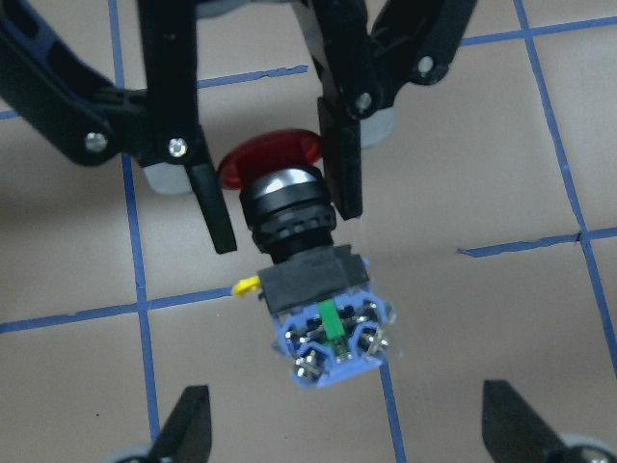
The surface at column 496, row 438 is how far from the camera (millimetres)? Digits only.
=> 134
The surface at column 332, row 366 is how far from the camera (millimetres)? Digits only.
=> 170
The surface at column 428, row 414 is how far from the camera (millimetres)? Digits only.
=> 449
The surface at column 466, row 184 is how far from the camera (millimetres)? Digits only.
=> 490
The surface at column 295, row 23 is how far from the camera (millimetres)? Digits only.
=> 528
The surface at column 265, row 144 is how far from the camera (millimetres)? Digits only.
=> 172
